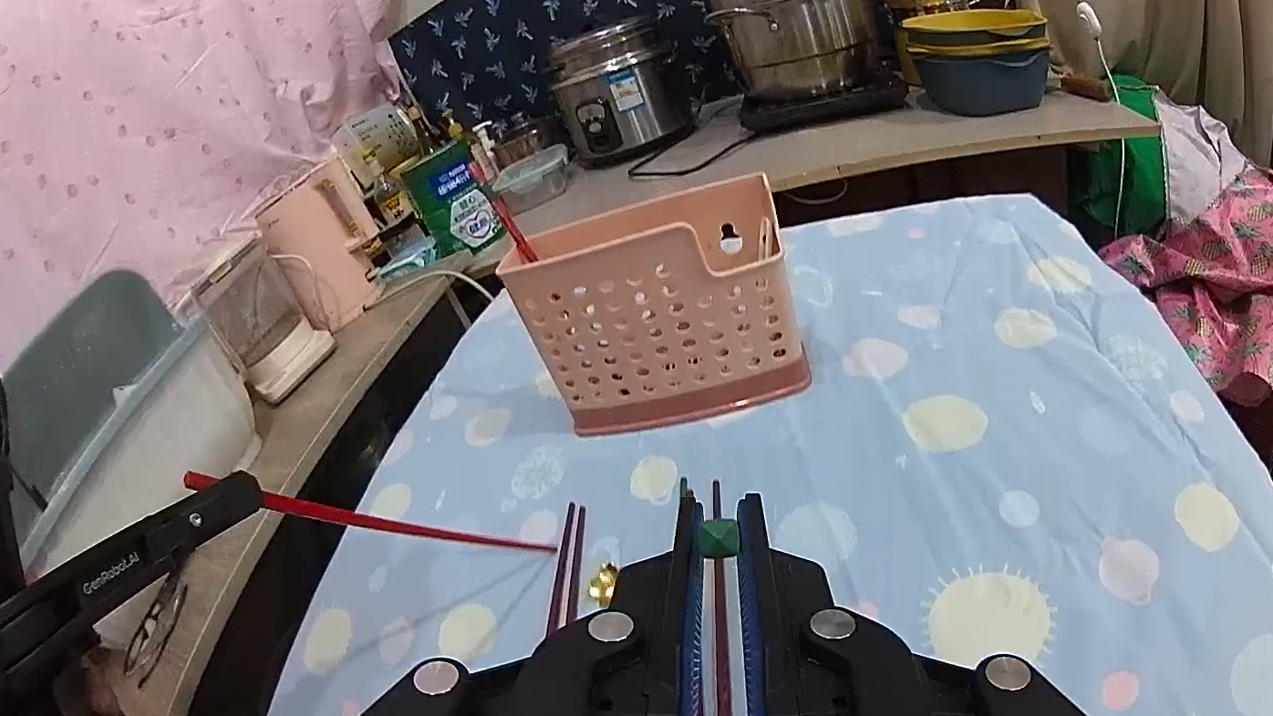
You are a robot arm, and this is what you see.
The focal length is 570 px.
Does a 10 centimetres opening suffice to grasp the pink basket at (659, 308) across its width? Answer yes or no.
No

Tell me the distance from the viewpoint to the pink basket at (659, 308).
35.8 centimetres

